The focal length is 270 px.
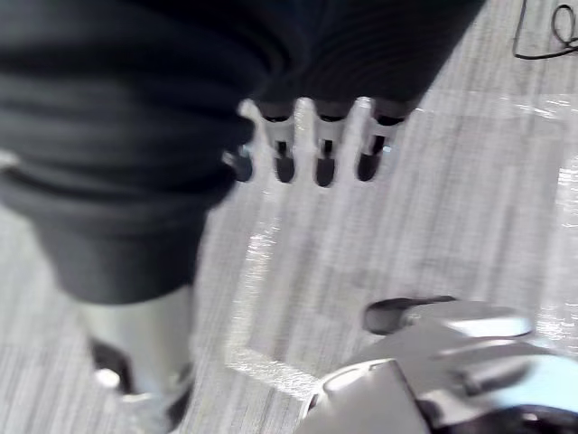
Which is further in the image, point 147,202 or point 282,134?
point 282,134

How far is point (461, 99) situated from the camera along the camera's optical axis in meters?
0.581

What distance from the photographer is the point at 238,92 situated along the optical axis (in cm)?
6.3

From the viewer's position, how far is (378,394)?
175 millimetres

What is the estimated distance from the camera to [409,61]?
0.084m

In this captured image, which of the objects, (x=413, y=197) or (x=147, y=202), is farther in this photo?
(x=413, y=197)

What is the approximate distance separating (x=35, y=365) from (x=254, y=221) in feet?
2.434

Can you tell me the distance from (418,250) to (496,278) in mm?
142

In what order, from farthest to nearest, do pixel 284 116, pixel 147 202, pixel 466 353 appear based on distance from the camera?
pixel 466 353
pixel 284 116
pixel 147 202

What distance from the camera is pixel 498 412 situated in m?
0.158

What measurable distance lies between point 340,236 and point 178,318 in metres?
0.539

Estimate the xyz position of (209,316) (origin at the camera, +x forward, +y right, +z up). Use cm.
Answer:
(67.1, -17.8, -21.7)

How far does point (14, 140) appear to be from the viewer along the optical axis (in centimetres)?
5.3

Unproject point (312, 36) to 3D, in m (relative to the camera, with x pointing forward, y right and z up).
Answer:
(0.067, 0.007, 0.046)

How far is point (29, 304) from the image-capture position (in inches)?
30.99

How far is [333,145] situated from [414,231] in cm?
46.8

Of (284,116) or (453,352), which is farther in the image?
(453,352)

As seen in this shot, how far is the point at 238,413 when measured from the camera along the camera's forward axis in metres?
0.615

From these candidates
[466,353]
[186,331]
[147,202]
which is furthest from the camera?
[466,353]

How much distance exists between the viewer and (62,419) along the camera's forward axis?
0.700 metres

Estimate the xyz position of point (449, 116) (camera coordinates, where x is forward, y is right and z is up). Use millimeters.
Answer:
(584, 359, 238)

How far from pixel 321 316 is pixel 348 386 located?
0.404m
